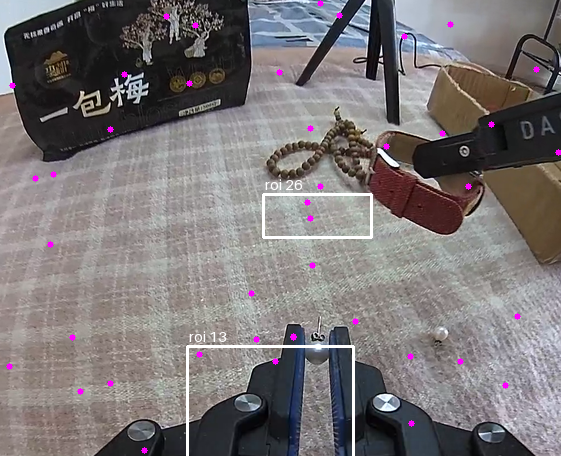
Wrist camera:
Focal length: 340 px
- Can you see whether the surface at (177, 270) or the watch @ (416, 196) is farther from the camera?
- Probably the surface at (177, 270).
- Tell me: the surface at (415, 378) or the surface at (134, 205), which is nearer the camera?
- The surface at (415, 378) sits closer.
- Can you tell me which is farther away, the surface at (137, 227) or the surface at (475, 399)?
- The surface at (137, 227).
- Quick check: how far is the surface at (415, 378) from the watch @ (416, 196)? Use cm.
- About 9.8 centimetres apart.
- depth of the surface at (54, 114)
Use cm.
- 26.1 centimetres, roughly.
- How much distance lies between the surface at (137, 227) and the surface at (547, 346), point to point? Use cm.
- approx 29.7 centimetres
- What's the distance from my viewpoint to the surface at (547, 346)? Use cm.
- I'd estimate 16.8 centimetres.
